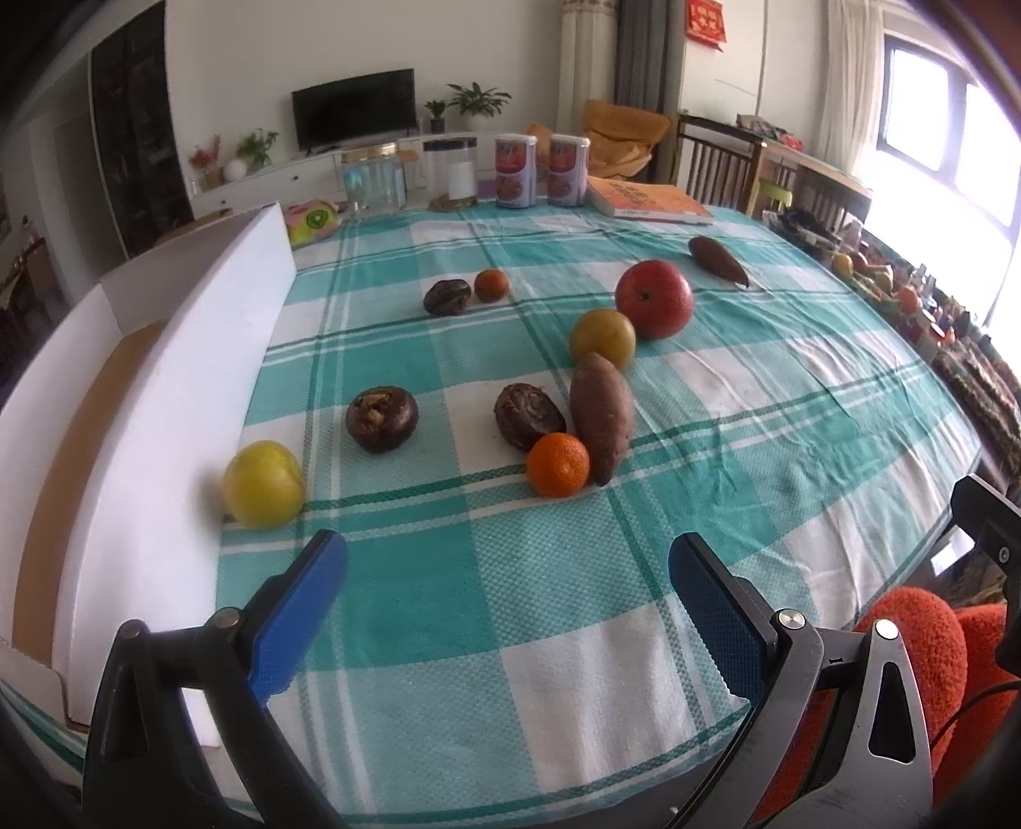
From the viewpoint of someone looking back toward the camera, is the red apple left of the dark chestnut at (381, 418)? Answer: yes
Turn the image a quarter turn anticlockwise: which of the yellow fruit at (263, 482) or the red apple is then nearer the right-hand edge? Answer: the yellow fruit
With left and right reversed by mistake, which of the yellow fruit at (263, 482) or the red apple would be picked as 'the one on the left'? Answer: the red apple
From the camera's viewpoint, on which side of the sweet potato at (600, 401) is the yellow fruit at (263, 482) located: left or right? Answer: left
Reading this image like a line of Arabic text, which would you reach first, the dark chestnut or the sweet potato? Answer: the sweet potato
